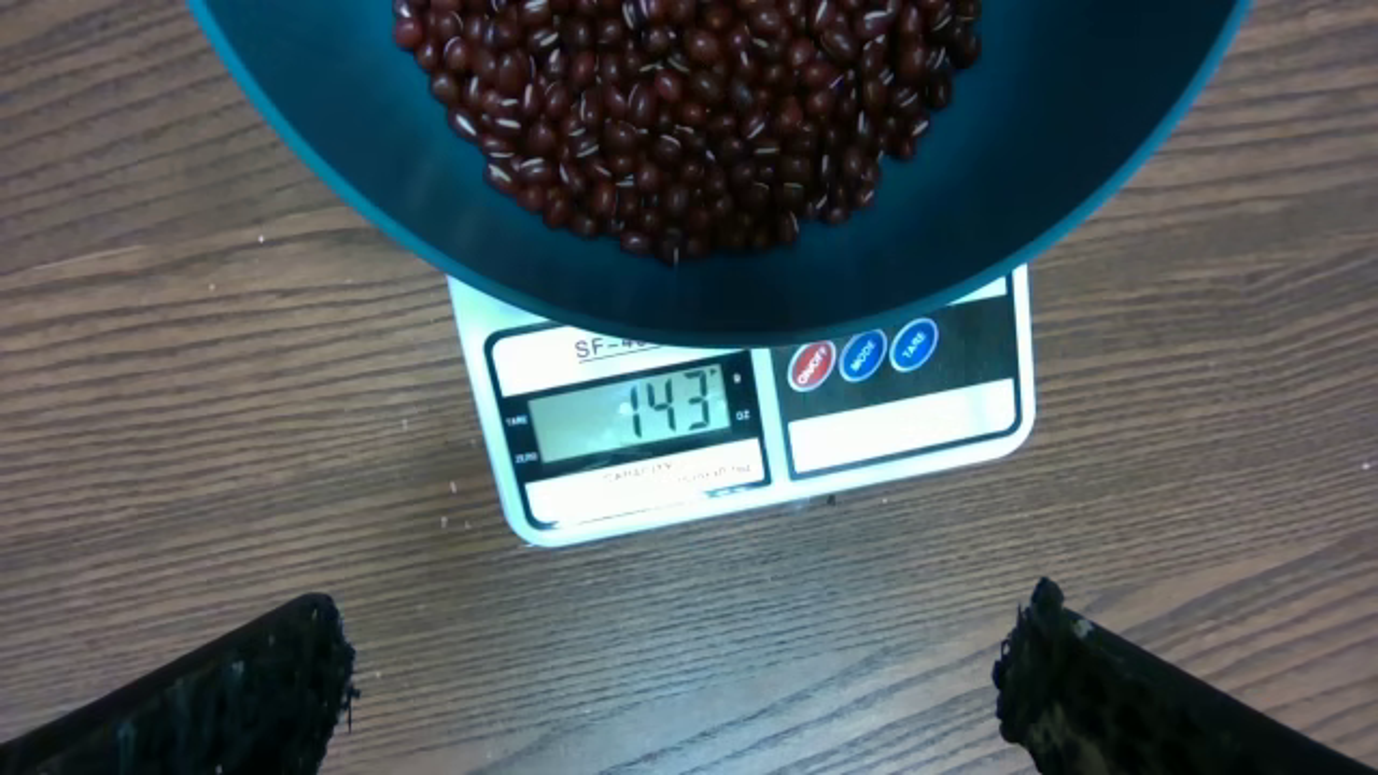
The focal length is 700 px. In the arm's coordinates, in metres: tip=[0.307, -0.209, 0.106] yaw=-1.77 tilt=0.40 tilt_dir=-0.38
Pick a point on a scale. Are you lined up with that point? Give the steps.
Scale: at (649, 438)
Going straight down, the gripper lands at: (661, 487)
Gap right in the picture ≈ -0.003 m
Gap up in the picture ≈ 0.015 m
Picture right, in the arm's axes = (cos(yaw), sin(yaw)) = (cos(-1.77), sin(-1.77)) = (-0.198, -0.980)
Picture up, in the arm's axes = (-sin(yaw), cos(yaw)) = (0.980, -0.198)
Move = gap right × picture right + gap up × picture up = -0.003 × (-0.198, -0.980) + 0.015 × (0.980, -0.198) = (0.015, 0.000) m
Target = tip + move = (0.307, -0.209) + (0.015, 0.000) = (0.322, -0.209) m
Length of the move = √(0.015² + 0.000²) = 0.015 m
Lined up (within 0.02 m)? 0.015 < 0.02, so yes
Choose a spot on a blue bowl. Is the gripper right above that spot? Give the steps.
Blue bowl: at (1073, 95)
Going straight down, the gripper lands at: (661, 487)
Gap right in the picture ≈ 0.072 m
Gap up in the picture ≈ 0.086 m
Picture right, in the arm's axes = (cos(yaw), sin(yaw)) = (cos(-1.77), sin(-1.77)) = (-0.198, -0.980)
Picture up, in the arm's axes = (-sin(yaw), cos(yaw)) = (0.980, -0.198)
Move = gap right × picture right + gap up × picture up = 0.072 × (-0.198, -0.980) + 0.086 × (0.980, -0.198) = (0.070, -0.088) m
Target = tip + move = (0.307, -0.209) + (0.070, -0.088) = (0.377, -0.297) m
Length of the move = √(0.070² + (-0.088)²) = 0.112 m
Lined up (within 0.02 m)? 0.112 ≥ 0.02, so no
